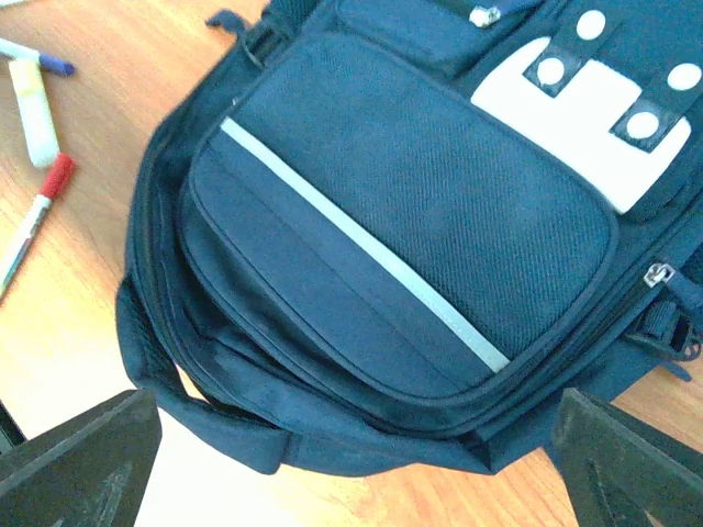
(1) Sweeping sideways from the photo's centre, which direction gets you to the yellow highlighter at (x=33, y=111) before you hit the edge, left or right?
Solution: left
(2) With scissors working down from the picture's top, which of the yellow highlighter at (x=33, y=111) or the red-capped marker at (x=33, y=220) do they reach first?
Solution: the yellow highlighter
